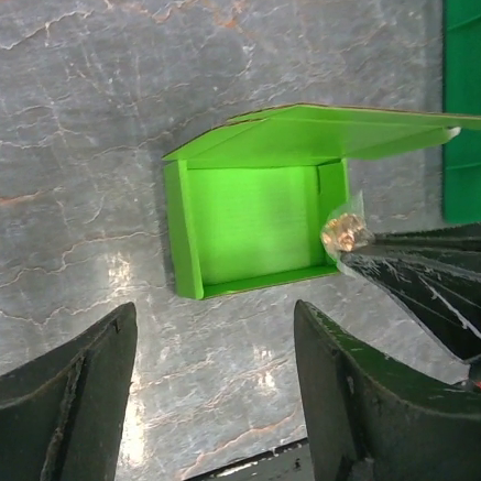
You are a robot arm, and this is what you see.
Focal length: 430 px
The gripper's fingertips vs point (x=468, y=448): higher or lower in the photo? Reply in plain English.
In the photo, the gripper's fingertips appear higher than point (x=468, y=448).
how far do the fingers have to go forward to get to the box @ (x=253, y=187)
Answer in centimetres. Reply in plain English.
The forward offset of the box @ (x=253, y=187) from the gripper's fingertips along the gripper's axis is 14.6 cm.
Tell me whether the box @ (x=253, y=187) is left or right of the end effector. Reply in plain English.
To bring the tool in line with the box @ (x=253, y=187), nudge it right.
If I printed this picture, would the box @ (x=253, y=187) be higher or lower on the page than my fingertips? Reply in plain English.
In the picture, the box @ (x=253, y=187) appears higher than the fingertips.
